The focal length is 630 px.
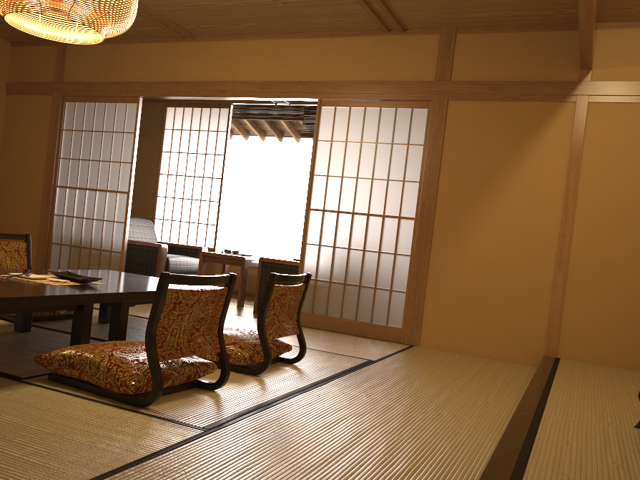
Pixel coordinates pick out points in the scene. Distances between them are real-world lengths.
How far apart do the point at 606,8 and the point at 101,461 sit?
421 cm

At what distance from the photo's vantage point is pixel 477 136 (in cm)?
490

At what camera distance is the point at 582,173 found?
4.60 m

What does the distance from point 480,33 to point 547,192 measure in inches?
52.1

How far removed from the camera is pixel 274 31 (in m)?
5.54

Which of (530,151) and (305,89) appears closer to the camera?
(530,151)

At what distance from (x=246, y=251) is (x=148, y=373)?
10.3 m

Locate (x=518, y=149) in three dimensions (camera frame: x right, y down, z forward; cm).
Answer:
(148, -67, 478)

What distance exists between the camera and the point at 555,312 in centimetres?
461

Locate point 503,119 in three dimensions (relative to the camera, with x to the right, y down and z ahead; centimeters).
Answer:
(138, -90, 483)

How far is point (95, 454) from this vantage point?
1.93m

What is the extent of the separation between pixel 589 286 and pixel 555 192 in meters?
0.72

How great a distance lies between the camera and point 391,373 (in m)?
3.78

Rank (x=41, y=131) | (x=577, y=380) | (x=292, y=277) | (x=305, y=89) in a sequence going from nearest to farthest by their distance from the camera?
(x=292, y=277) → (x=577, y=380) → (x=305, y=89) → (x=41, y=131)

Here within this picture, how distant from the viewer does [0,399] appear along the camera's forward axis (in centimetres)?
236

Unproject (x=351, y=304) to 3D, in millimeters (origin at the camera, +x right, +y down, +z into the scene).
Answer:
(381, 782, 7681)

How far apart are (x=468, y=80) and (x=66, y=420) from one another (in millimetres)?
3887

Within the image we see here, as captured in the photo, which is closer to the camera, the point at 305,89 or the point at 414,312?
the point at 414,312

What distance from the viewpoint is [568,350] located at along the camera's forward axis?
15.0ft

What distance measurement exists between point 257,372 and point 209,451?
120 centimetres

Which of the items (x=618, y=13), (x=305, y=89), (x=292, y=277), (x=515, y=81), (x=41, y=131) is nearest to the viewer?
(x=292, y=277)

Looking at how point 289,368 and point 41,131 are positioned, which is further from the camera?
point 41,131

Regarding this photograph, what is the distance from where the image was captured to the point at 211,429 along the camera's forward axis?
7.57ft
